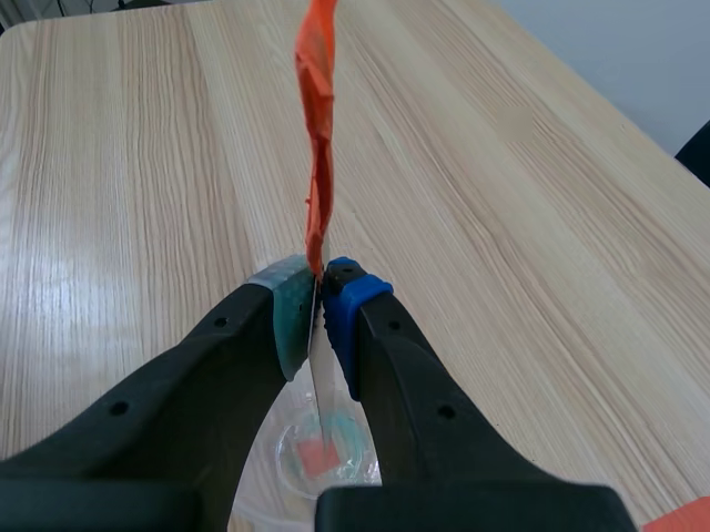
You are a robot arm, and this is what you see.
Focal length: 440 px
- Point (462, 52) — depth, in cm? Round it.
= 50
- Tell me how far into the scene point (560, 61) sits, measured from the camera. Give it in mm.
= 501
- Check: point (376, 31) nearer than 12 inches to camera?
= nope
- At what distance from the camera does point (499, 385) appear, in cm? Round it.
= 27
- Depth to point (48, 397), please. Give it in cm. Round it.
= 26
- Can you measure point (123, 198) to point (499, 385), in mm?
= 316
